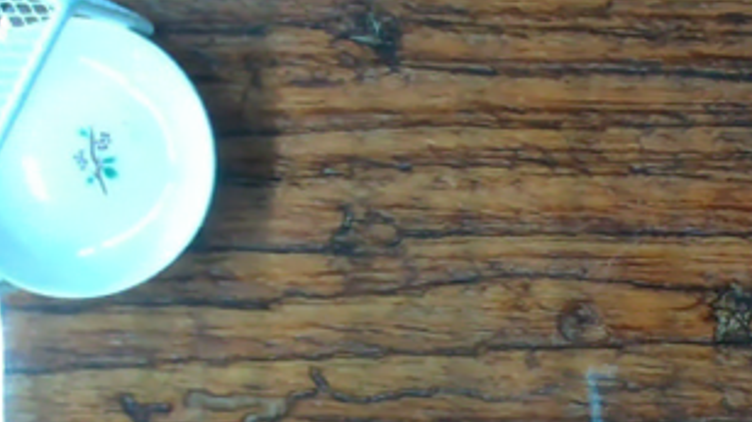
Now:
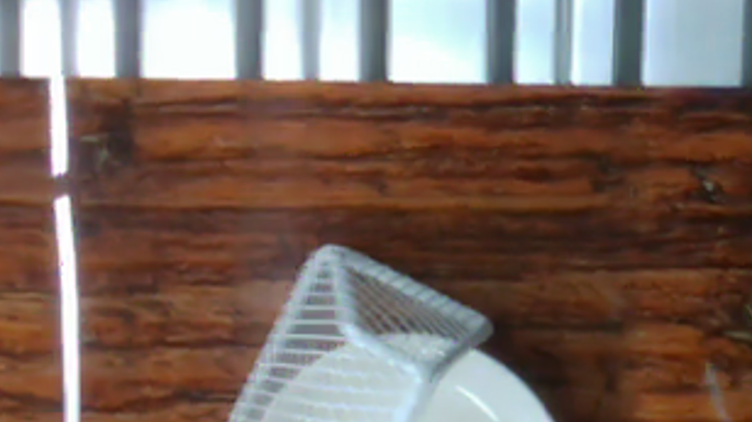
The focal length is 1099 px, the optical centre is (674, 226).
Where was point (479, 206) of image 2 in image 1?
out of view
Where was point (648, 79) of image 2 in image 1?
out of view
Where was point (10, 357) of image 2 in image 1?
out of view
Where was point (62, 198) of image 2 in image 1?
out of view
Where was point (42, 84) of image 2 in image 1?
out of view
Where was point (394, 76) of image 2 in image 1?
out of view
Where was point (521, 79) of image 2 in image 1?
out of view
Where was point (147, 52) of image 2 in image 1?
out of view
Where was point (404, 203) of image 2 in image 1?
out of view
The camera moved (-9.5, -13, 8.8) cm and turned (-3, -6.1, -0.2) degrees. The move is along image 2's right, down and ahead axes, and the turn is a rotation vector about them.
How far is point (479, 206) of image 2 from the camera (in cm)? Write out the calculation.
Same point in image 1: out of view, so can't triangulate
Depth ≈ 34.9 cm
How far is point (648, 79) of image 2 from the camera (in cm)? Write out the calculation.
Same point in image 1: out of view, so can't triangulate
Depth ≈ 34.2 cm
